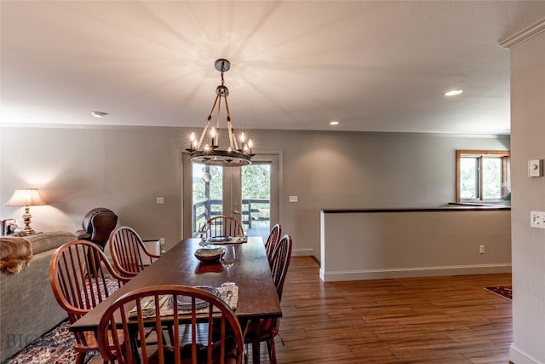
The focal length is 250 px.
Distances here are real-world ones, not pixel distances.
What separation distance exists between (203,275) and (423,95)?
120 inches

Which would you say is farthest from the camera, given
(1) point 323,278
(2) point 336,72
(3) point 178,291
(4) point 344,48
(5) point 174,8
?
(1) point 323,278

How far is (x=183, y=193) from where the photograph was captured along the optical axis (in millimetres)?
4660

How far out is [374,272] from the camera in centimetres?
359

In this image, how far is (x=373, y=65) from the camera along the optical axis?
222cm

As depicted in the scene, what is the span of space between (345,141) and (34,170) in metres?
5.50

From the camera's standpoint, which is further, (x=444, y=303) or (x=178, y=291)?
(x=444, y=303)

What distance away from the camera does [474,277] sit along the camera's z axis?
3.62 m

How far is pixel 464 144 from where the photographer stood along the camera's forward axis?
5.34 metres

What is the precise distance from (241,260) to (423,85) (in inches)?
101

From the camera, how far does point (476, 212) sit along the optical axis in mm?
3725

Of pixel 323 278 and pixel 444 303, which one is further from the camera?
pixel 323 278

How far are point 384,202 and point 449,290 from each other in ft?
6.99

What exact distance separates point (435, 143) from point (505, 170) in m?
1.78

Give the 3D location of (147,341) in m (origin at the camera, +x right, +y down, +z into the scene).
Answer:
(-1.04, 1.32, 2.11)

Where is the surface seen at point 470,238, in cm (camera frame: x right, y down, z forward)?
(290, 82, 372)

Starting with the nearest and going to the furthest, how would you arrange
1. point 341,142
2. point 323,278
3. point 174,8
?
point 174,8 < point 323,278 < point 341,142

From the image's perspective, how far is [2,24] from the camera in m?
1.65

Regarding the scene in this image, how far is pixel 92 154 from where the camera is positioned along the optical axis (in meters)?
4.39

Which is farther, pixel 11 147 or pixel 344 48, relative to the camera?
pixel 11 147

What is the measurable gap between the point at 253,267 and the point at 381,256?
95.1 inches

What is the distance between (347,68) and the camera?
228 cm

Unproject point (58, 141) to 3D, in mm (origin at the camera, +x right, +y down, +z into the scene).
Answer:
(-3623, -677, 4305)
